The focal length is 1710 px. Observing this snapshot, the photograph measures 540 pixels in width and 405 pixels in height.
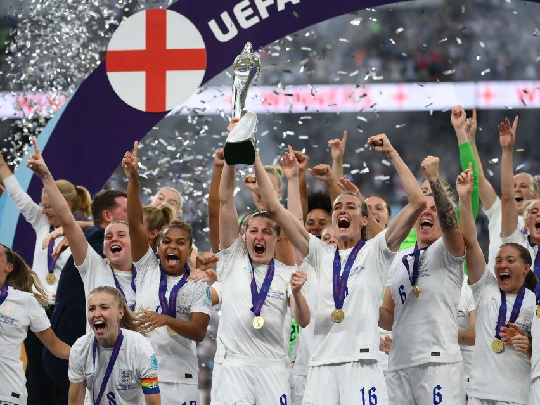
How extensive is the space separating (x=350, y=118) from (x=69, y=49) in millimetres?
13483

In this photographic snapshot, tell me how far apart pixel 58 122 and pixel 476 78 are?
14598 mm

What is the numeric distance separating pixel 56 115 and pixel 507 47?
16.0 metres

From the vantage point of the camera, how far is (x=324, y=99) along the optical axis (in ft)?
84.0

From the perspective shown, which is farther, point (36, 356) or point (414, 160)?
point (414, 160)

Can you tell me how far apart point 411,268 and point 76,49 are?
25.0ft

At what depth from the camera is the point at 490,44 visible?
29843 millimetres

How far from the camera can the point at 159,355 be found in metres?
11.2

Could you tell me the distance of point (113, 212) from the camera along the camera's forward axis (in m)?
12.5

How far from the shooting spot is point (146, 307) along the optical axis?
11.2 m

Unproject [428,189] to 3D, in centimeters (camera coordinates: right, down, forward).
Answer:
(113, -9, 1222)

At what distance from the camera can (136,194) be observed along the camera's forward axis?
11.0m

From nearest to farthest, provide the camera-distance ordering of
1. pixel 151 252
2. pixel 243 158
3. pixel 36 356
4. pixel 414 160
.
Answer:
pixel 243 158, pixel 151 252, pixel 36 356, pixel 414 160

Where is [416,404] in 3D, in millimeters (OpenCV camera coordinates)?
(927, 1277, 10808)

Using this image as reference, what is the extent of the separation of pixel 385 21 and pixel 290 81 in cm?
200

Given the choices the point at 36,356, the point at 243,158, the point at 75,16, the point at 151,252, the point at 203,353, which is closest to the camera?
the point at 243,158

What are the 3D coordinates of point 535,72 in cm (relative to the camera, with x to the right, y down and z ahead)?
(446, -218, 2873)

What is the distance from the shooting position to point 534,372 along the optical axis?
34.6 feet

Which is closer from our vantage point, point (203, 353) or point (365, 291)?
point (365, 291)

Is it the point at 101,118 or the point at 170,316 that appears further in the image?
the point at 101,118

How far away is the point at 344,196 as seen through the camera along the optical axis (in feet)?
35.8

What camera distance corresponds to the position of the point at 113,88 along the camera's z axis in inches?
588

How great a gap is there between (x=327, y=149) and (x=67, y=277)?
1654 cm
